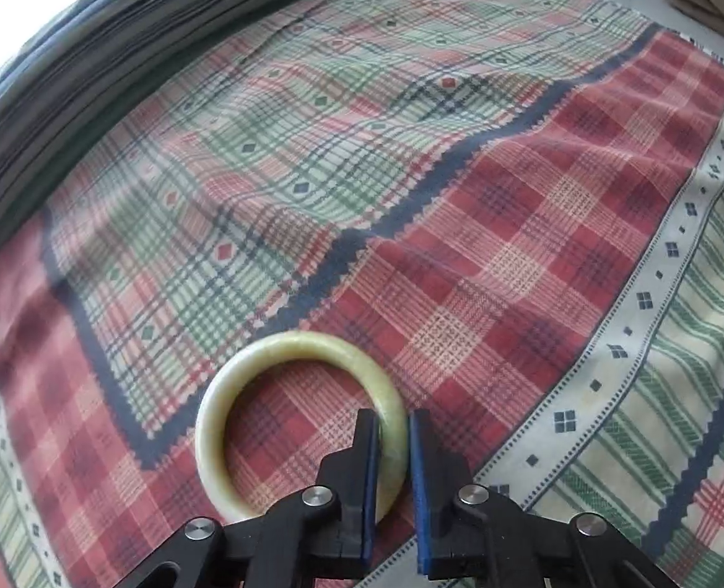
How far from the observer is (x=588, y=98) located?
17.5 centimetres

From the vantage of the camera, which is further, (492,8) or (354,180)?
(492,8)

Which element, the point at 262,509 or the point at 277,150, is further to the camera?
the point at 277,150

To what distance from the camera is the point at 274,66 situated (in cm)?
23.8

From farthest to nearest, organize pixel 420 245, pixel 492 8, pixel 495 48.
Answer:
1. pixel 492 8
2. pixel 495 48
3. pixel 420 245

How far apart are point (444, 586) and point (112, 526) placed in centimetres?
14.5

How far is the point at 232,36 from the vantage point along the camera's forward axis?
26.4 cm

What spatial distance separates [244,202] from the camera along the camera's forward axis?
6.68 inches

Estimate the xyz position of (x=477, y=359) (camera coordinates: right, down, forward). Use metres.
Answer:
(0.040, 0.022, 0.127)

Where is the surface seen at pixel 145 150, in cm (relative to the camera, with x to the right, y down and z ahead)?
(-15.2, -10.2, 22.4)

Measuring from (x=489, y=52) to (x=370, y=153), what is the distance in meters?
0.13

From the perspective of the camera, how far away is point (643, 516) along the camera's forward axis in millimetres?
90

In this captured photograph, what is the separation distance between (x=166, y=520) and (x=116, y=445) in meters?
0.04

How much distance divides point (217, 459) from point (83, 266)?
15.3 centimetres

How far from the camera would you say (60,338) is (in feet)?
0.57

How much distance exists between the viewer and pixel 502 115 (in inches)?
7.12

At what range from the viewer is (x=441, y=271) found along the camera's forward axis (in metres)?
0.14

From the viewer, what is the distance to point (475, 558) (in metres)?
0.06

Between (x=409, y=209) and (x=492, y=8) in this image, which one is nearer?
(x=409, y=209)

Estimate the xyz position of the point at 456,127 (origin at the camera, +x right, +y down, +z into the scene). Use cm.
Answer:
(4.7, -8.6, 17.9)

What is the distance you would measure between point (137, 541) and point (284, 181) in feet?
0.60

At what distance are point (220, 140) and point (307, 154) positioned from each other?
0.205ft

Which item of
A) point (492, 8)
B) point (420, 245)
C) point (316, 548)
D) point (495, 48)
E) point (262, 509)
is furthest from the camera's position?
point (492, 8)
